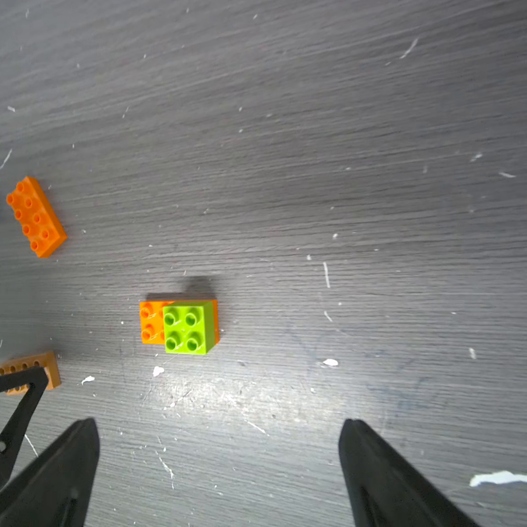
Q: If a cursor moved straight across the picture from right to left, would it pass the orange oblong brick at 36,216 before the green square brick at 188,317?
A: no
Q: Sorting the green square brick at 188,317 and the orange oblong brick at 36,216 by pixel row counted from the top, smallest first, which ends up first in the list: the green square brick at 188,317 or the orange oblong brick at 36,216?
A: the orange oblong brick
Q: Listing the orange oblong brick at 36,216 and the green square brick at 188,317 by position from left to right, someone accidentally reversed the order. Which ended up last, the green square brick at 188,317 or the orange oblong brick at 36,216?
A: the orange oblong brick
